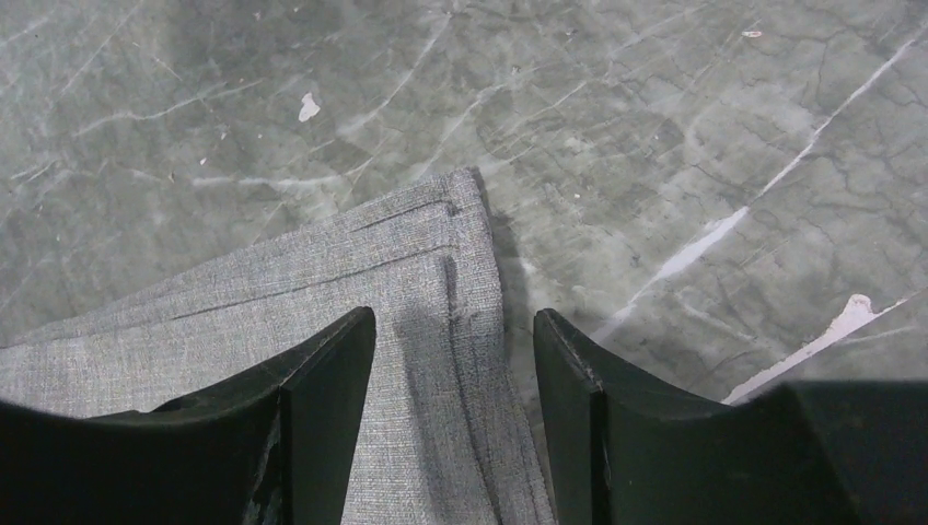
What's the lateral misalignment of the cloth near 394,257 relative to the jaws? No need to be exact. 1 inch to the left
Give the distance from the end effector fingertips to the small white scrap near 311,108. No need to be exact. ~5 inches
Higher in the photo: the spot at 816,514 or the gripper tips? the gripper tips
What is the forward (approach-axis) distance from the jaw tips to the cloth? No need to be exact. ~1 inch
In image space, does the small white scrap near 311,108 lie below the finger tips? no
